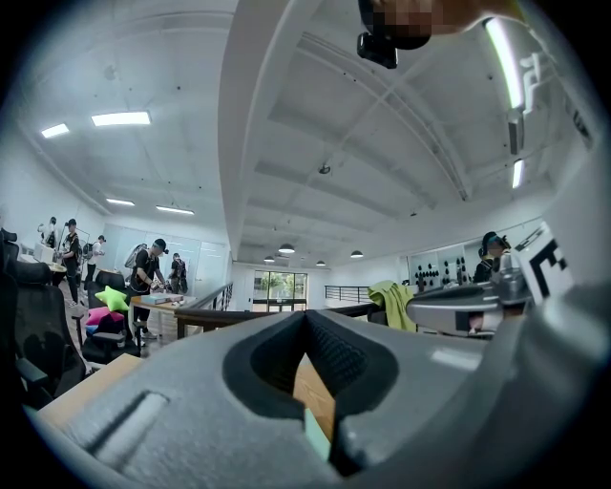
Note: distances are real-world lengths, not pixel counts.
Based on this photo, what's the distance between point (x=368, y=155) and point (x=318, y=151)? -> 107.6 centimeters
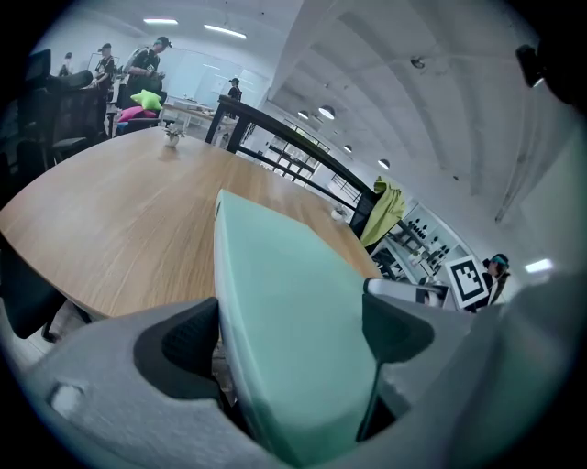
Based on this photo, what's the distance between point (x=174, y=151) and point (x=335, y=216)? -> 77.6 centimeters
